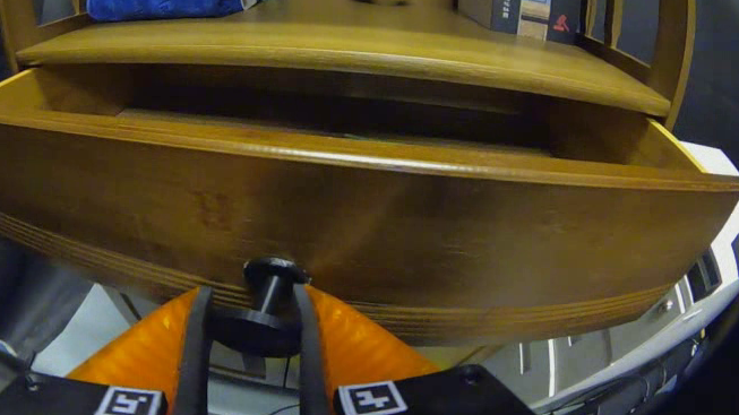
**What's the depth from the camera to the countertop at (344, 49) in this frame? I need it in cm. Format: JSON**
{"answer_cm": 21.1}

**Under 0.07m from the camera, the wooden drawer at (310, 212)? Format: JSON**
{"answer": false}

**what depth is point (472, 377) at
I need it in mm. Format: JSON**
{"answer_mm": 84}

